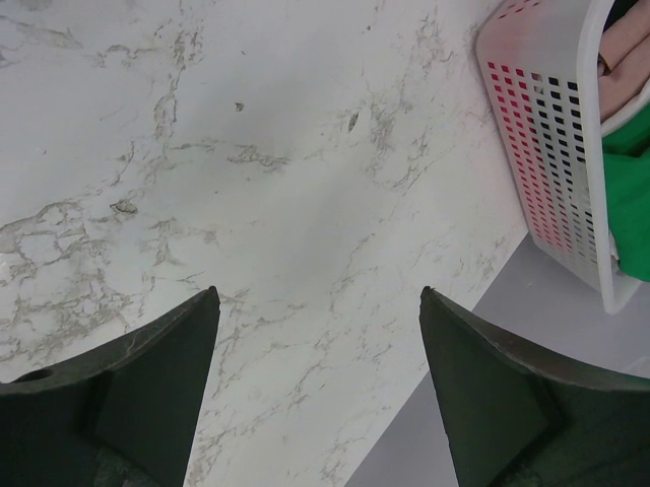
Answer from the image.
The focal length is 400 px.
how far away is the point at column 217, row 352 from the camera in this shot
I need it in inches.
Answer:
~10.6 in
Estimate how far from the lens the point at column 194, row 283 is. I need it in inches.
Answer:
~9.5 in
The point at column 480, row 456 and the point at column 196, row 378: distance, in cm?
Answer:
~8.2 cm
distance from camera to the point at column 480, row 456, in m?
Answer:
~0.092 m
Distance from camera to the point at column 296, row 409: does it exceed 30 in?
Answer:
nope
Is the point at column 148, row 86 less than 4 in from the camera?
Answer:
nope
